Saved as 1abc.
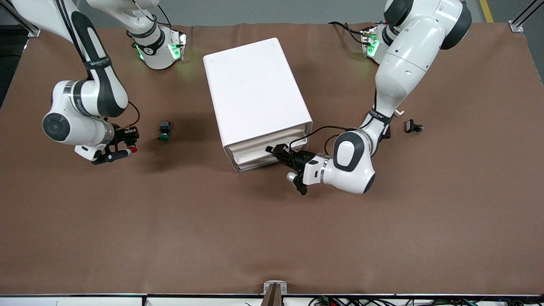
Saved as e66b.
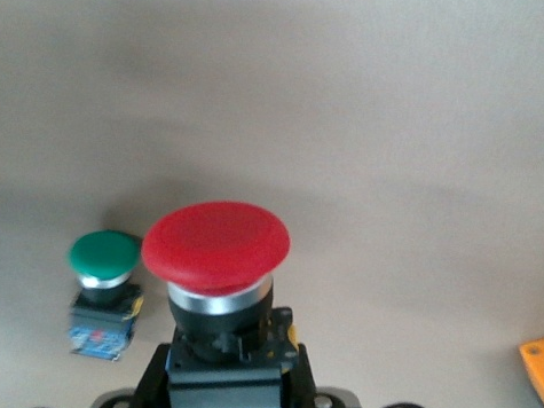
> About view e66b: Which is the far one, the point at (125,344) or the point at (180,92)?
the point at (125,344)
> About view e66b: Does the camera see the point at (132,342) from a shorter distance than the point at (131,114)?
no
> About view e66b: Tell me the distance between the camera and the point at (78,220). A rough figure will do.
26 cm
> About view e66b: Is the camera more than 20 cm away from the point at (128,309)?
yes
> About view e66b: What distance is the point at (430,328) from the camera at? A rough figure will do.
28 cm
